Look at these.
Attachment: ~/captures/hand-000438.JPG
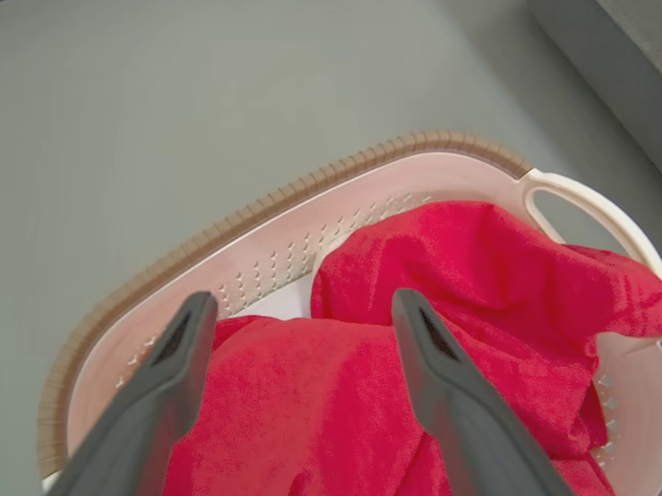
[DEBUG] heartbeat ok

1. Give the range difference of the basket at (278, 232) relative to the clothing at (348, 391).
About 1.2 inches further away.
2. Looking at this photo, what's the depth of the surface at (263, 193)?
Maybe 14.7 inches.
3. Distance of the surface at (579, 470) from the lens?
Its depth is about 9.2 inches.
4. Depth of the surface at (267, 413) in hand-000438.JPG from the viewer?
I'd say 8.0 inches.
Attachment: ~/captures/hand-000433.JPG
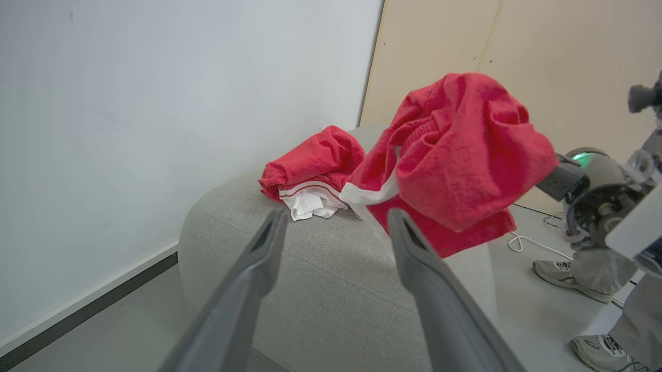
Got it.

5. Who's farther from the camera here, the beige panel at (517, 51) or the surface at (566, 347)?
The beige panel at (517, 51) is the farther one.
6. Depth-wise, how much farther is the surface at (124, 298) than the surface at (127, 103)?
Looks like 3.9 inches.
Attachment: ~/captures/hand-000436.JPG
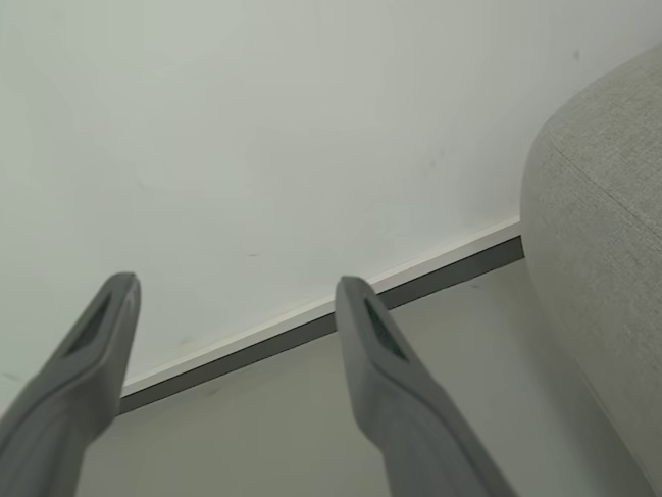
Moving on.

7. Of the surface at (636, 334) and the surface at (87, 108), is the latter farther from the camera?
Yes
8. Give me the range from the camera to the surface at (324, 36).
21.9 inches, roughly.
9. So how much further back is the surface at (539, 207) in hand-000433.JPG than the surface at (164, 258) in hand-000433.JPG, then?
Looks like 24.2 inches.
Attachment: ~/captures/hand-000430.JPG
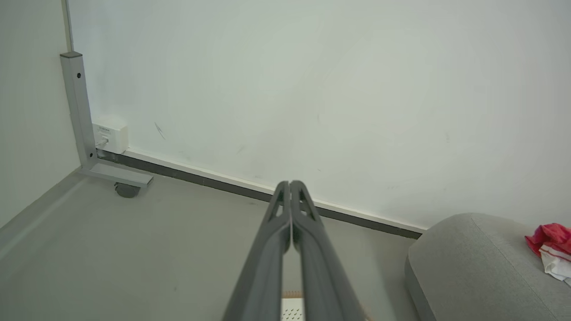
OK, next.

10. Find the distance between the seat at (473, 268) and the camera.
The depth is 17.9 inches.
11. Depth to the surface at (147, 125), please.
Estimated at 24.7 inches.
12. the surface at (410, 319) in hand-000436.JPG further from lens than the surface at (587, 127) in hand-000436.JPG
Yes
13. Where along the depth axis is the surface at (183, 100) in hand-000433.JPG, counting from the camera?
22.6 inches from the camera.
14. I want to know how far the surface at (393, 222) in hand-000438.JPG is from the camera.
Roughly 10.7 inches.
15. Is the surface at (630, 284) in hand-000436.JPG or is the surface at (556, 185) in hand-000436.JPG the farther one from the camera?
The surface at (556, 185) in hand-000436.JPG is deeper.
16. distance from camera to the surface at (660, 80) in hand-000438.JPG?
Roughly 14.3 inches from the viewpoint.
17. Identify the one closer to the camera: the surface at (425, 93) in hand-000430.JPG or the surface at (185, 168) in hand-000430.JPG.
The closer one is the surface at (425, 93) in hand-000430.JPG.
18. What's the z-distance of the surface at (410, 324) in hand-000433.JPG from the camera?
Estimated at 12.1 inches.
